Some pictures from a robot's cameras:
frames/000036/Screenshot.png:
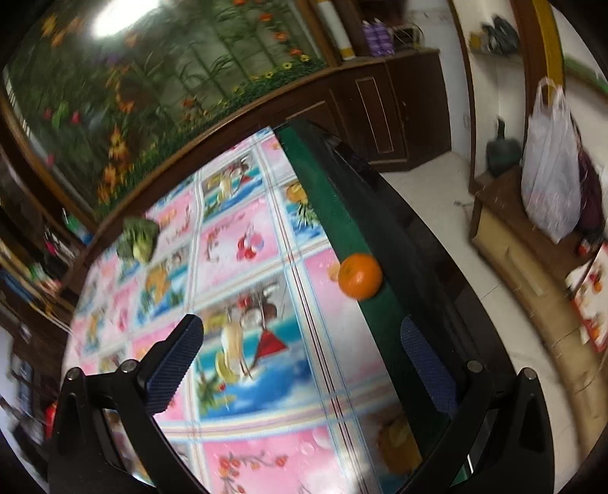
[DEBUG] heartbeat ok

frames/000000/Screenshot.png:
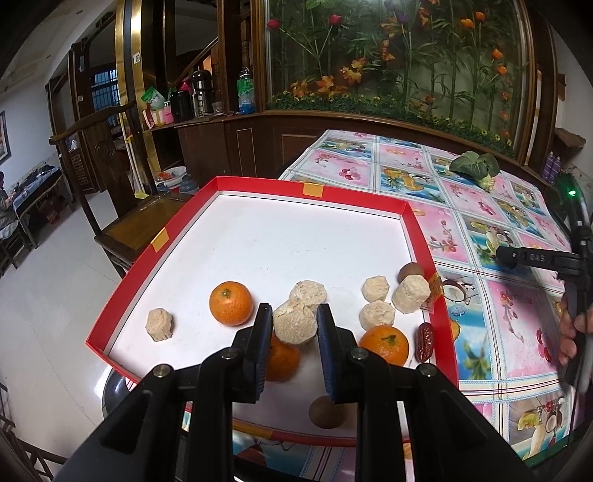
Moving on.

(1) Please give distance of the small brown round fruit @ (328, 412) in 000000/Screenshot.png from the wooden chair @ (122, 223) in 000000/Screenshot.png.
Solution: Approx. 1.041 m.
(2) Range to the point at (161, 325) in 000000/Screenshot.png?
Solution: Approx. 0.141 m.
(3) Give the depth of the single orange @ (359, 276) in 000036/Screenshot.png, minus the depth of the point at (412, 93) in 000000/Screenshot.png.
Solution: -0.813 m.
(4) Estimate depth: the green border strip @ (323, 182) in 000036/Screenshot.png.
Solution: Approx. 0.297 m.
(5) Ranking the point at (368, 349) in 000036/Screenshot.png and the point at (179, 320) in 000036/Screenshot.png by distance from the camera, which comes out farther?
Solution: The point at (179, 320) in 000036/Screenshot.png.
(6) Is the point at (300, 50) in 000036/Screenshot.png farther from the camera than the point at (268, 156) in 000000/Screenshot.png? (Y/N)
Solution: N.
